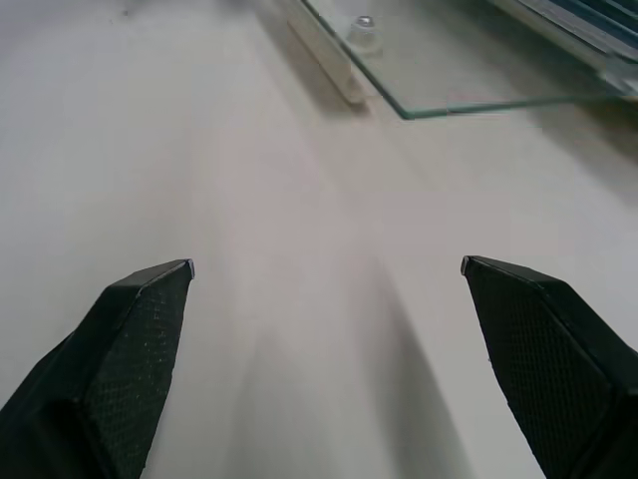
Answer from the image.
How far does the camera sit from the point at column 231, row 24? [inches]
9.9 inches.

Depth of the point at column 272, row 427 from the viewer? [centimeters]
10.4 centimeters.

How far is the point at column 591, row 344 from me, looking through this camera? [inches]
2.4 inches.

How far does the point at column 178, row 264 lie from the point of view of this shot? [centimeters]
9.3 centimeters.

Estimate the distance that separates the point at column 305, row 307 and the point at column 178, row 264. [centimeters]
5.0 centimeters.

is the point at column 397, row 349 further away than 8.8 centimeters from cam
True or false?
True.

